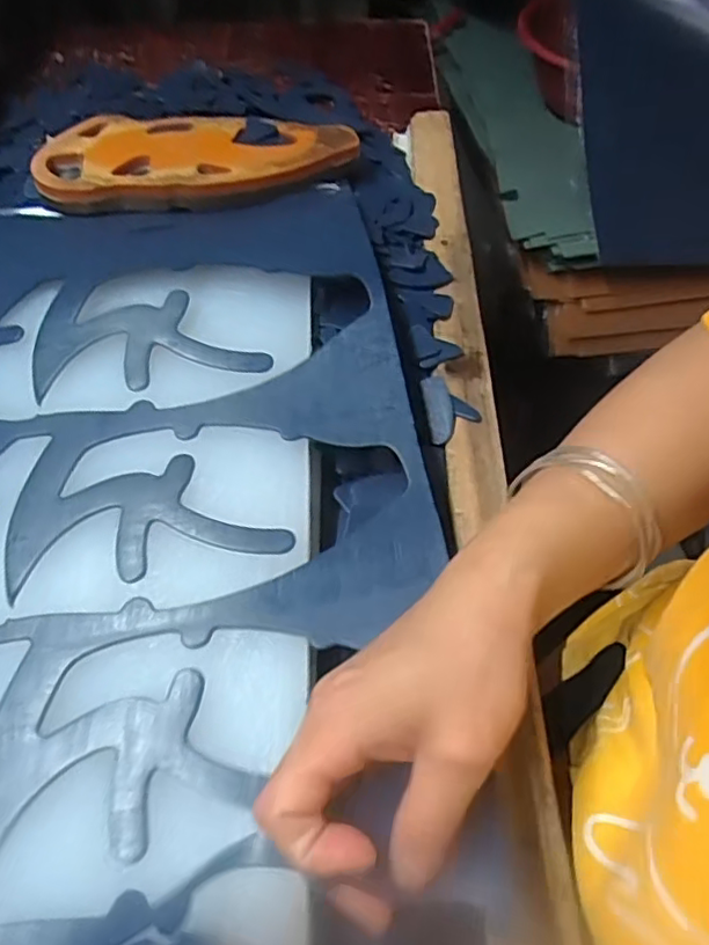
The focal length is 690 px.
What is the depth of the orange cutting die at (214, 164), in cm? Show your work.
Edges: (31, 158), (356, 158)
Real size ≈ 24.1 cm
Apparent size = 356 - 31 = 325 px
Distance = focal length · real size / apparent size = 690 · 24.1 / 325 = 51.2 cm
